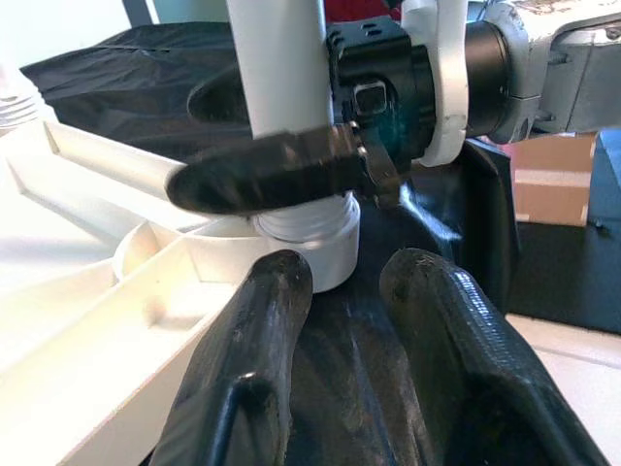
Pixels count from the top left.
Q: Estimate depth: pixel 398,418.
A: Approximately 0.148 m.
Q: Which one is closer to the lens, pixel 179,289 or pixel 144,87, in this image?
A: Pixel 179,289.
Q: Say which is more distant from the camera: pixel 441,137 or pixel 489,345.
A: Pixel 441,137.
